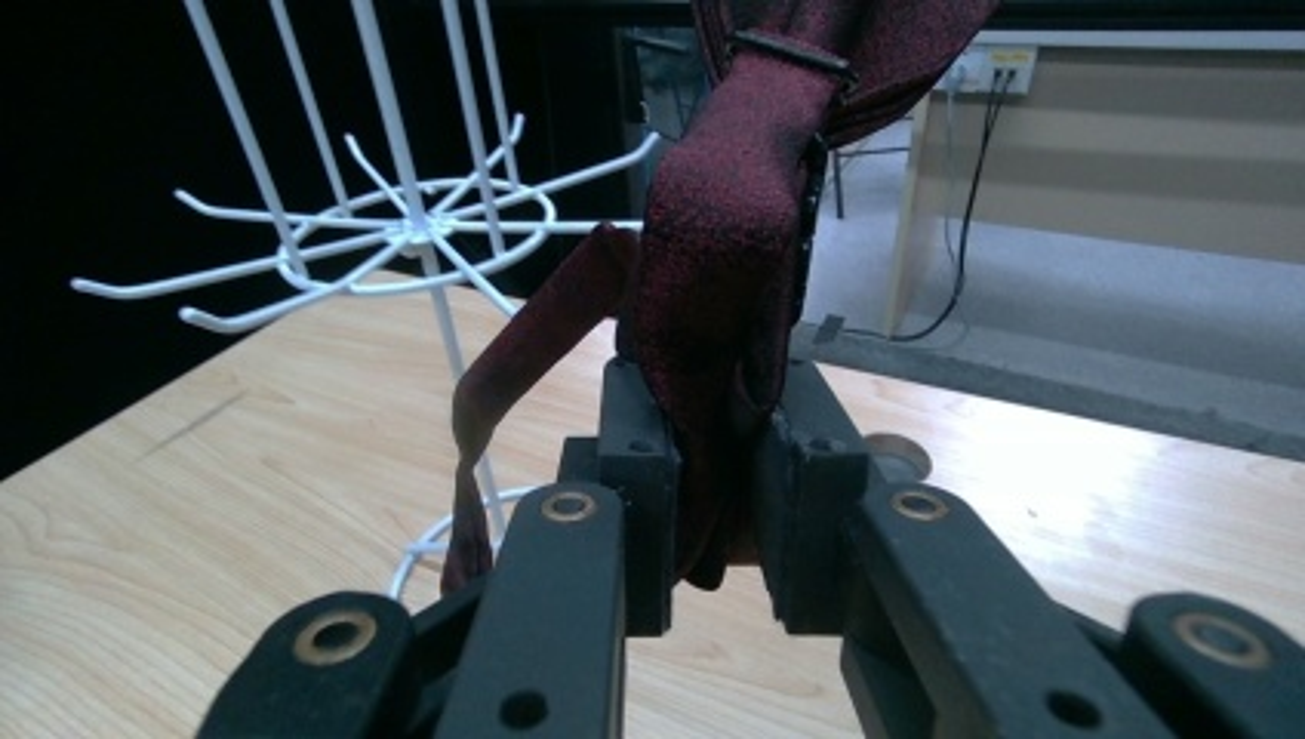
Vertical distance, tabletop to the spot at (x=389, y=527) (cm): 0.0
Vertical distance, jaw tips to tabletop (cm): 22.4
